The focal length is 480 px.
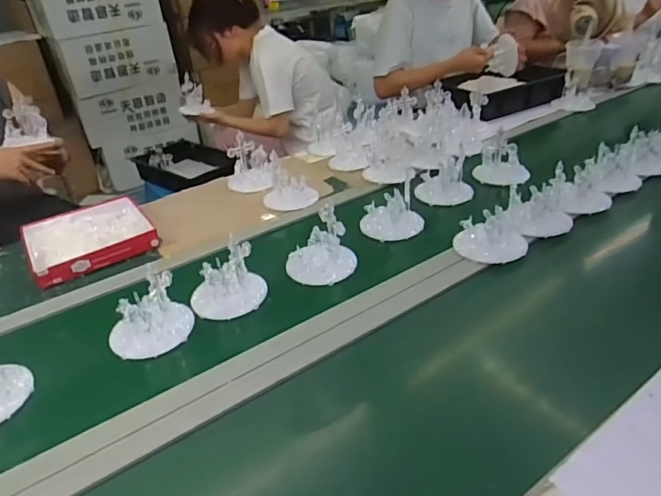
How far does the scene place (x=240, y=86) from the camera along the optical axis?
1928mm

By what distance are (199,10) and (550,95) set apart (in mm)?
1186

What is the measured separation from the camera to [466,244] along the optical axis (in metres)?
0.879

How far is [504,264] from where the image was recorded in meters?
0.871

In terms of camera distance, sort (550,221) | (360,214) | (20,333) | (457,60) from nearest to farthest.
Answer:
(20,333), (550,221), (360,214), (457,60)

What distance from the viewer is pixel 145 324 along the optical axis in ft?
2.396

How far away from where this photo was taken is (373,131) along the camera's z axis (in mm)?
1287

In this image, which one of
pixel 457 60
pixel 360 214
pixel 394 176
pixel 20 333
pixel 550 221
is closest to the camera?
pixel 20 333

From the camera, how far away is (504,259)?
2.813ft

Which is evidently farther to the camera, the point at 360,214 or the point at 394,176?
the point at 394,176

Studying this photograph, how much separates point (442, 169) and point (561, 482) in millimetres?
694

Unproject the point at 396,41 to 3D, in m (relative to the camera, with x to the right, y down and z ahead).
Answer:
(0.220, -0.689, 1.592)

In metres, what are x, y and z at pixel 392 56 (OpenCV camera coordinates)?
(0.210, -0.651, 1.617)

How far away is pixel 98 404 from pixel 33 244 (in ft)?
1.460

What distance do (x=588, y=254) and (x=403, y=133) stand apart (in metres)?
0.546

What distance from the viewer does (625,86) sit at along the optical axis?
1.621 meters

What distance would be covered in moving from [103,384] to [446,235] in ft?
2.280

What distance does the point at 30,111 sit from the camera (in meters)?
1.239

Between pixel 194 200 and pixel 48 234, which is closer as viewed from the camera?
pixel 48 234

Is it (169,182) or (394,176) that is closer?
(394,176)

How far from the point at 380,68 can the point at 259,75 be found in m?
0.421

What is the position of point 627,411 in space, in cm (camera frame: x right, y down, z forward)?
(35.6, 19.5, 57.4)

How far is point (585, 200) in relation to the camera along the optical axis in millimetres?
955
